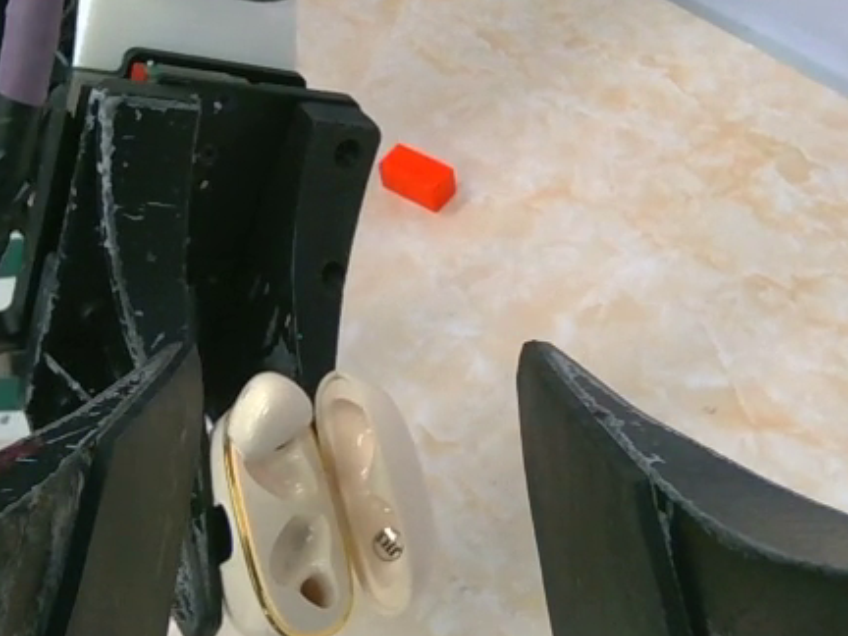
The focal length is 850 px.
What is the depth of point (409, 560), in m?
0.178
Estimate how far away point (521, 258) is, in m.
0.571
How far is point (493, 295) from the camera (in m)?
0.555
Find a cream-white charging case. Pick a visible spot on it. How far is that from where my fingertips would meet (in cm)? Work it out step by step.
Where the fingertips would meet: pixel (360, 361), depth: about 14.9 cm
Cream-white charging case: pixel (322, 497), depth: about 18.7 cm
Ahead = object depth - fingertip depth = 18.7 - 14.9 = 3.8 cm
Right of the fingertips: about -0.9 cm
Down from the fingertips: about 3.6 cm
Straight-line distance = sqrt(ahead^2 + right^2 + down^2) = sqrt(3.8^2 + (-0.9)^2 + 3.6^2) = 5.3 cm
